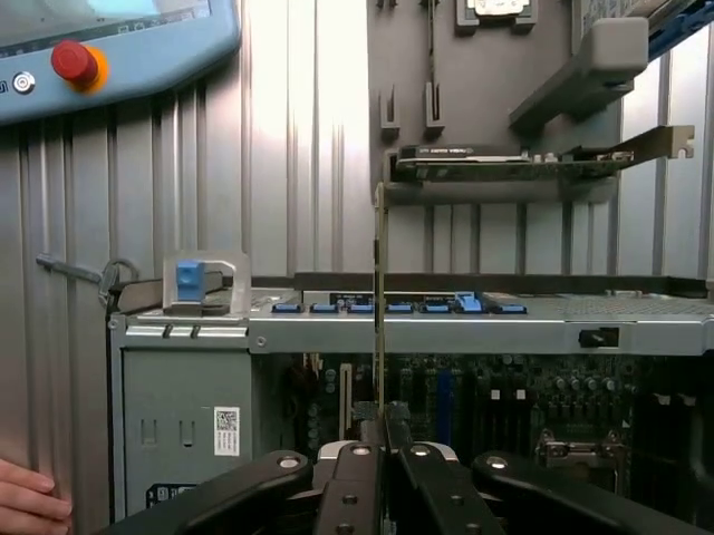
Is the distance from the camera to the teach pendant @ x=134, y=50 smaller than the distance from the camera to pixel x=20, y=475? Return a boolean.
True

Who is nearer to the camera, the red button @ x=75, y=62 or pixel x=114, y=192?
red button @ x=75, y=62

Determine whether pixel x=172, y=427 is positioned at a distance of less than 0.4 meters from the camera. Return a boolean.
True

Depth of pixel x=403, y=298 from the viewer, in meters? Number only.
0.365

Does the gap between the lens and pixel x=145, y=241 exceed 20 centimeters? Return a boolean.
True

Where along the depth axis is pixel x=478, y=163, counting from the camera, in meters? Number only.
0.298

